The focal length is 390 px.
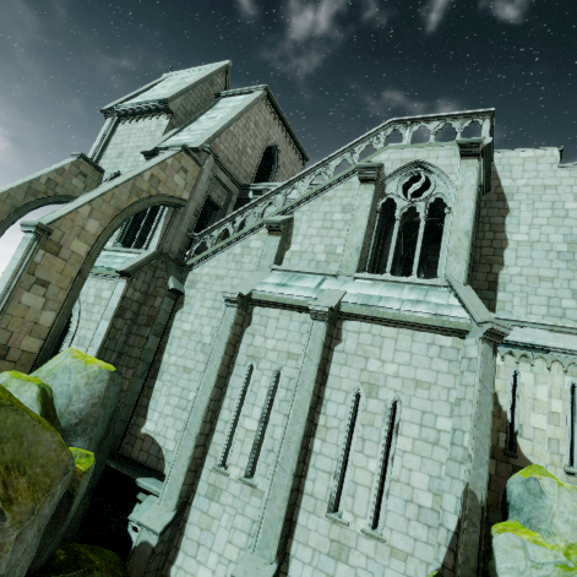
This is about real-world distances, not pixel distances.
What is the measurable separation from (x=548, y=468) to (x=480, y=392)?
405 centimetres

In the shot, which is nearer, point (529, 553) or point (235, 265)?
point (529, 553)

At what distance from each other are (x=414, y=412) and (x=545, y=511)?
10.0 ft

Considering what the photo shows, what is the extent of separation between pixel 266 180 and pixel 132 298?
15643mm

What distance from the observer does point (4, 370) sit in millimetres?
11426

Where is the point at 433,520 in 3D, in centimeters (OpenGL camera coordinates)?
(315, -501, -905)

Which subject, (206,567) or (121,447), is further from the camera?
(121,447)

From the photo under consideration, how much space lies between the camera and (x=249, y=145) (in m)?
20.7

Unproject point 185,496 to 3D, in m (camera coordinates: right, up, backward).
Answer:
(-2.87, -5.72, -11.38)

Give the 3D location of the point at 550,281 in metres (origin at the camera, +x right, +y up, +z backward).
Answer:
(8.59, 0.30, -12.96)

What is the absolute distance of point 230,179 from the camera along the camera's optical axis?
19.2 metres

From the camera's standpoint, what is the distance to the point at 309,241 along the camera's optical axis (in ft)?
46.9

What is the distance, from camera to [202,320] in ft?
49.2

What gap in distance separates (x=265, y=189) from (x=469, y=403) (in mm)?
13407

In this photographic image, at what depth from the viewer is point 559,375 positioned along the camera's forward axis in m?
11.7

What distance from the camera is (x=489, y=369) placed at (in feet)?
31.1

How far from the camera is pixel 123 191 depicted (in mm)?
13994

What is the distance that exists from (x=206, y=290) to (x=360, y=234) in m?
6.43

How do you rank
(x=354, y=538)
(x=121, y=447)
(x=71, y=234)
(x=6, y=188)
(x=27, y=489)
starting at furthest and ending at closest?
1. (x=6, y=188)
2. (x=121, y=447)
3. (x=71, y=234)
4. (x=354, y=538)
5. (x=27, y=489)

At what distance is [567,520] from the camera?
327 inches

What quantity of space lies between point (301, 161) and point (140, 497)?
21093 millimetres

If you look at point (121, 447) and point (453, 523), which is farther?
point (121, 447)

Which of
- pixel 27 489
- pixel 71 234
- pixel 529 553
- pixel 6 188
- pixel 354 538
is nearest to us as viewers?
pixel 27 489
